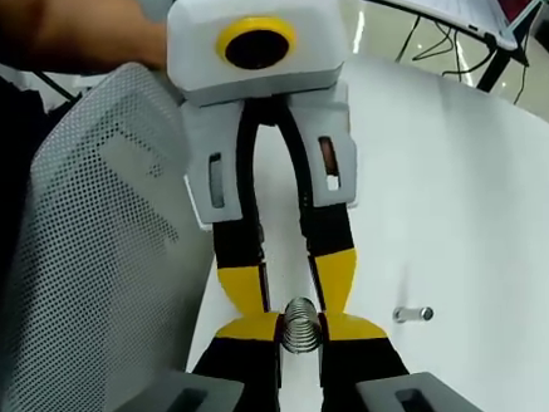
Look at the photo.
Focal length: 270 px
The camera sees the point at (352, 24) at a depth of 62 inches.
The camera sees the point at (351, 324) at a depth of 4 inches.
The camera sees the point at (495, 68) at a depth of 14 inches.
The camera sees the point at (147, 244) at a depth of 8 inches.
